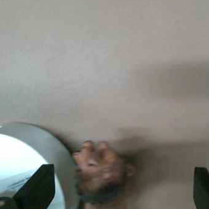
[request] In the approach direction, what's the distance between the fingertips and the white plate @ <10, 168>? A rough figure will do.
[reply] 2 cm along the approach axis.
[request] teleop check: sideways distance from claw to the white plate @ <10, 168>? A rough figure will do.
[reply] Probably 9 cm left.
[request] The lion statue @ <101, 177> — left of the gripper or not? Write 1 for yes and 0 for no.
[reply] 1
